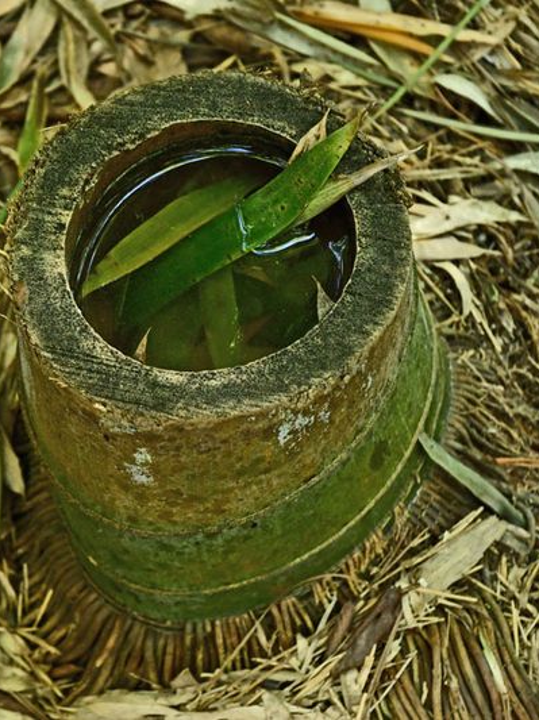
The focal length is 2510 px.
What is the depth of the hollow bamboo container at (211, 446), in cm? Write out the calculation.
Edge pixels: (217, 72), (217, 619)
True span ≈ 18.8 cm
Span in pixels = 619 - 72 = 547 px
Distance from the camera = focal length × true span / span in pixels = 2510 × 18.8 / 547 = 86.3 cm
